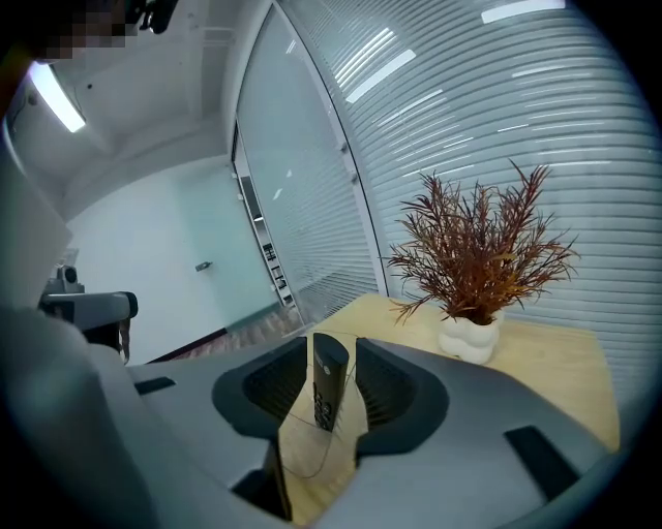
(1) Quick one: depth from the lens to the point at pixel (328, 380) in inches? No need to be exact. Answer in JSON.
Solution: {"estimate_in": 4}
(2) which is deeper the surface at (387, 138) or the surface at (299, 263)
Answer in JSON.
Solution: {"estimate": "surface at (299, 263)"}
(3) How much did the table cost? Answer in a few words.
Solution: Can't tell from the photo
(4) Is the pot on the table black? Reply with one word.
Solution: White
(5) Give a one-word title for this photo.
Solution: Gripper
